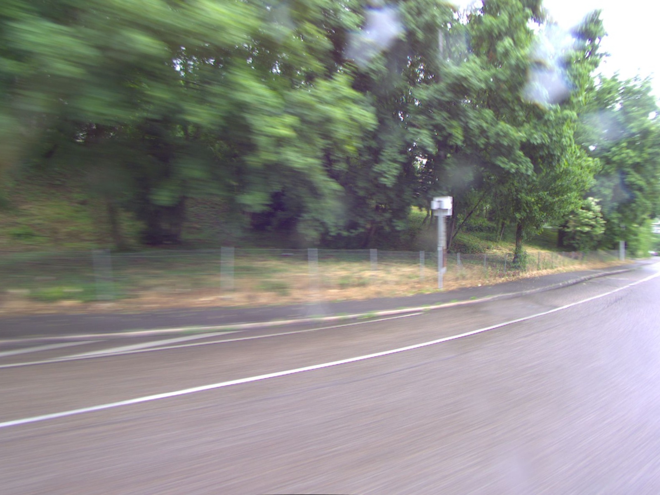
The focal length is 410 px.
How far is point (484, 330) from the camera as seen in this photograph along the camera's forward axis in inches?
315

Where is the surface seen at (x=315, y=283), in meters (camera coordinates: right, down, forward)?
(-0.40, 0.93, 11.04)

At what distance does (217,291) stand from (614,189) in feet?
118

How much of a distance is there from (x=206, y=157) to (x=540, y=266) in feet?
70.4

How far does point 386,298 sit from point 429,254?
877cm

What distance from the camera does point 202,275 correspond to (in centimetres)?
1023

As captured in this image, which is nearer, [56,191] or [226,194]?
[226,194]

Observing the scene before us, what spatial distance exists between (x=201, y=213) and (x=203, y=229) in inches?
104

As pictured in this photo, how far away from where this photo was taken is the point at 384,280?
514 inches

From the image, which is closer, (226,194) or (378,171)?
(226,194)

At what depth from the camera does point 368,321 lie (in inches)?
358

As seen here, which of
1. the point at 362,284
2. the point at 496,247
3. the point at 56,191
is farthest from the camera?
the point at 496,247

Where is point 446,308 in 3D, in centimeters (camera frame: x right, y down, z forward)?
(313, 157, 1106)

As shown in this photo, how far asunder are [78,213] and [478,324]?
16.3 m

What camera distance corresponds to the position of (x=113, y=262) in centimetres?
1124

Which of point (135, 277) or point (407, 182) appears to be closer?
point (135, 277)

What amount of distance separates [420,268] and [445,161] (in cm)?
388

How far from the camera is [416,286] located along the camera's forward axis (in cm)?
1362

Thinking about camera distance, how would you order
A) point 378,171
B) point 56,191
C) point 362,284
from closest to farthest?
point 362,284 < point 378,171 < point 56,191

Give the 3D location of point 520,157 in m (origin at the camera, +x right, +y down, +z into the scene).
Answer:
(6.54, -2.95, 14.34)

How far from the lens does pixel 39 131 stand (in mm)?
8987

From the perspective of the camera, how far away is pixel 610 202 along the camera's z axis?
30.2 metres

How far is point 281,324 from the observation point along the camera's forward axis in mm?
8342
